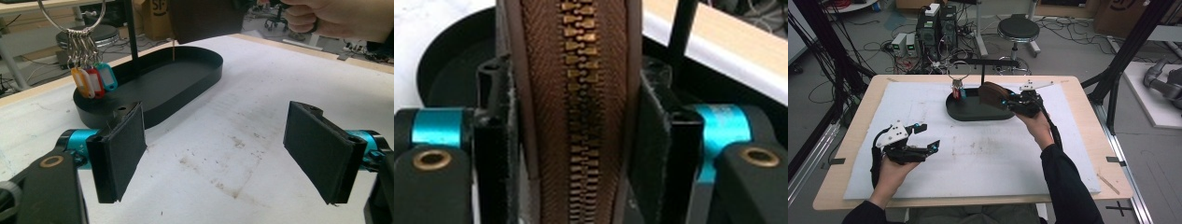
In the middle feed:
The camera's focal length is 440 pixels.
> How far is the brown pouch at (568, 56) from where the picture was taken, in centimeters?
9.2 centimeters from the camera.
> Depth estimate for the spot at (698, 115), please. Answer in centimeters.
About 8.8 centimeters.
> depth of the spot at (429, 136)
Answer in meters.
Estimated at 0.084 meters.
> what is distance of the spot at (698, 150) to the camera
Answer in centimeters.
The spot at (698, 150) sits about 8.7 centimeters away.
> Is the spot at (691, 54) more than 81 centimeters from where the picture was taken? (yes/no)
no
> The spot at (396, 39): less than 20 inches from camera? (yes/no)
yes
